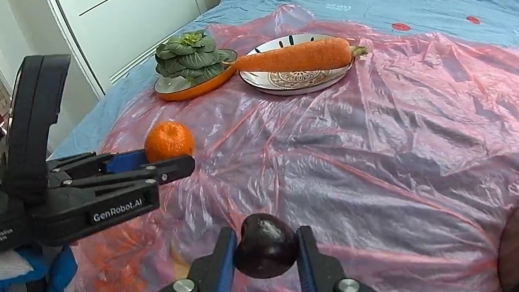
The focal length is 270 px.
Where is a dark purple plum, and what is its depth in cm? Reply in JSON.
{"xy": [267, 251], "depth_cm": 11.0}
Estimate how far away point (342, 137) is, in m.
0.285
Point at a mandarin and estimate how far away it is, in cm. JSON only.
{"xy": [168, 140], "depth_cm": 22.1}
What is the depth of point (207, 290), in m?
0.077
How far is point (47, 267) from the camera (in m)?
0.112
